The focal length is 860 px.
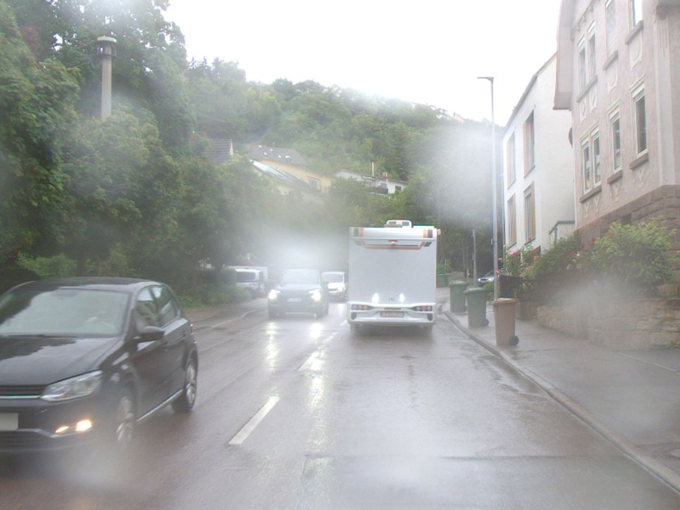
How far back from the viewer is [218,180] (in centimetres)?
3404

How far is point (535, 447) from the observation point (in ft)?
24.8

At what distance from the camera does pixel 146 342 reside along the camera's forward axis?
7.95 metres

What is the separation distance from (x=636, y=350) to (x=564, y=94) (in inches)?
555

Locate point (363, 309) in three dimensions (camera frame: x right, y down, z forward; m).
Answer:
(0.58, 1.26, 20.91)

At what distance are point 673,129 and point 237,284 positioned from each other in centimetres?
3035

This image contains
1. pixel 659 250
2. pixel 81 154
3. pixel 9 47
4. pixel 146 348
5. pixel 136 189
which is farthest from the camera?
pixel 136 189

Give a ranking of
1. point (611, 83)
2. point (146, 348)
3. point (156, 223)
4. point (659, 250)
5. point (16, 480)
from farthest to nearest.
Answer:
point (156, 223) → point (611, 83) → point (659, 250) → point (146, 348) → point (16, 480)

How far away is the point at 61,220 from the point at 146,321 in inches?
540

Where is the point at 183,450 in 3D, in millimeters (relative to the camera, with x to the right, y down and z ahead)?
(-1340, 1602, 7470)

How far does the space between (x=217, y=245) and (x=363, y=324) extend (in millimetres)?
15629

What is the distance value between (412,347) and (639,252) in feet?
17.1

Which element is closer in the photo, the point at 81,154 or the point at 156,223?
the point at 81,154

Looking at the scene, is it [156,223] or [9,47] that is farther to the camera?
[156,223]

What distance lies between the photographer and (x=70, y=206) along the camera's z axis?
17.9 meters

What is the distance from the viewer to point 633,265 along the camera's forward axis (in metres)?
15.3

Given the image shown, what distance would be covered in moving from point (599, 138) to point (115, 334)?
741 inches

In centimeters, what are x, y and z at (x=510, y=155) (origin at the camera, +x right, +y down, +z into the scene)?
(876, -486, 4349)

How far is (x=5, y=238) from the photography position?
16218 mm

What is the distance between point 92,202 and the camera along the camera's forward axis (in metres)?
20.0

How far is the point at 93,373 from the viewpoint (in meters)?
7.32

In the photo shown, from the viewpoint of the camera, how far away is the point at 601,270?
62.1 ft
